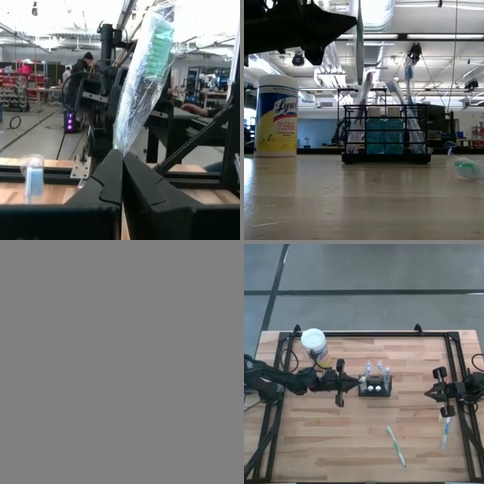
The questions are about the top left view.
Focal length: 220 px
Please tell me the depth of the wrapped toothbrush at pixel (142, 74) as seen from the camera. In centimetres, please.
around 12.4cm
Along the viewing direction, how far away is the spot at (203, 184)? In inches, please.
around 24.9in
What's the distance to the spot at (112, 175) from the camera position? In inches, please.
around 3.1in
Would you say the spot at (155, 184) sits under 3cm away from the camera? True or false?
false
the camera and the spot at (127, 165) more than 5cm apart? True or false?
true
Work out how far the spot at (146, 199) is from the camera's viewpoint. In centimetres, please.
around 6.4cm
